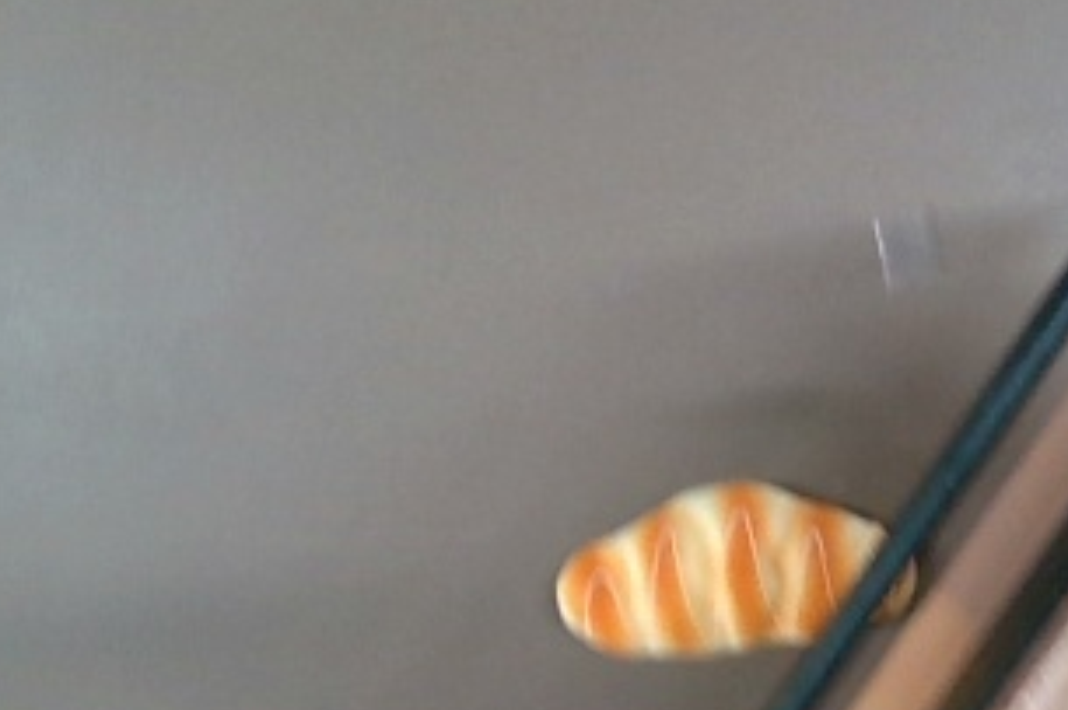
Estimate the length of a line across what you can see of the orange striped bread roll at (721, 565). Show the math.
Actual size ~ 6.4 cm
Opposite edges: (721, 484), (721, 652)
Size in the image = 652 - 484 = 168 px
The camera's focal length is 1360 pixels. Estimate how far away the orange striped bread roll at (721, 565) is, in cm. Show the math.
Distance from the camera = focal length * actual size / size in the image = 1360 * 6.4 / 168 = 51.8 cm
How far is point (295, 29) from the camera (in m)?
0.503
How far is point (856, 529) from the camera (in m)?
0.513
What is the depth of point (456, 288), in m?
0.516
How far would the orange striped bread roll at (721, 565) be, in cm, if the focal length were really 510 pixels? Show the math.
Distance from the camera = focal length * actual size / size in the image = 510 * 6.4 / 168 = 19.4 cm
